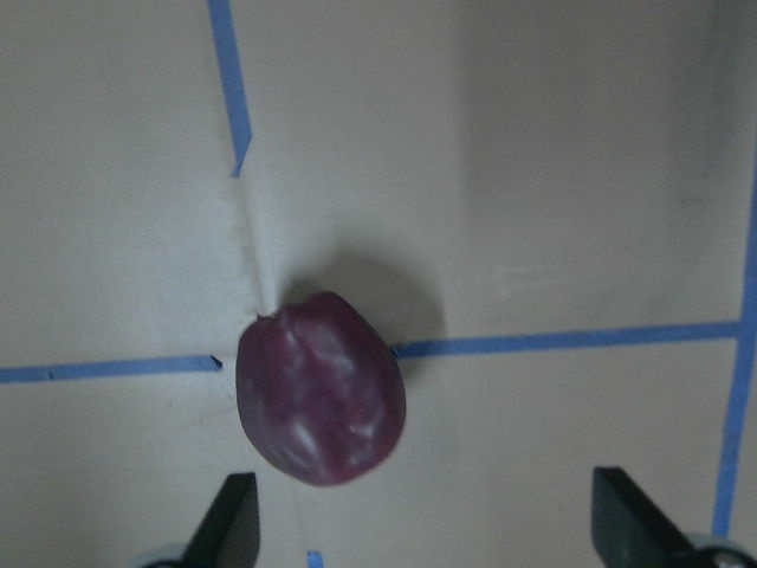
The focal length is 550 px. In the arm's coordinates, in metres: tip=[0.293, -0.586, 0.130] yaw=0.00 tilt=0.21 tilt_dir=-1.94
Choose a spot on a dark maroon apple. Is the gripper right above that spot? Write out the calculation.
Dark maroon apple: at (319, 379)
Where the gripper would land: (423, 322)
Error right in the image ≈ -0.046 m
Error up in the image ≈ -0.009 m
Image right, in the arm's axes = (cos(yaw), sin(yaw)) = (cos(0.00), sin(0.00)) = (1.000, 0.000)
Image up, in the arm's axes = (-sin(yaw), cos(yaw)) = (0.000, 1.000)
Move = error right * image right + error up * image up = -0.046 * (1.000, 0.000) + (-0.009) * (0.000, 1.000) = (-0.046, -0.009) m
New position = tip + move = (0.293, -0.586) + (-0.046, -0.009) = (0.247, -0.595) m
Distance to move = sqrt((-0.046)^2 + (-0.009)^2) = 0.047 m
Lined up (within 0.02 m)? 0.047 >= 0.02, so no
